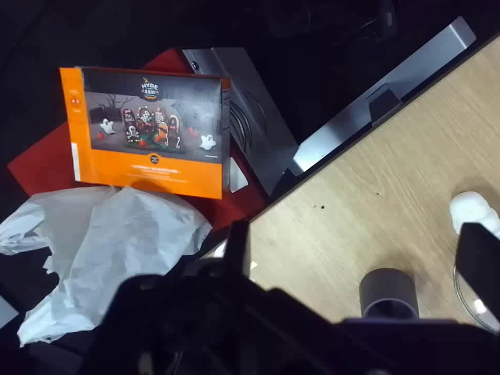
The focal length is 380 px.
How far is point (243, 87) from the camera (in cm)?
110.3
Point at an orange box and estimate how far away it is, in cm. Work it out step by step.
Position in the image: (147, 116)
Edges: (68, 126), (228, 138)
Apparent size = √((228 − 68)² + (138 − 126)²) = 160 px
Real size ≈ 37.2 cm
Distance from the camera = focal length × real size / apparent size = 380 × 37.2 / 160 = 88.4 cm
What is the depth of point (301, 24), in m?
0.591
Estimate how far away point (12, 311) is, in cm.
199.1
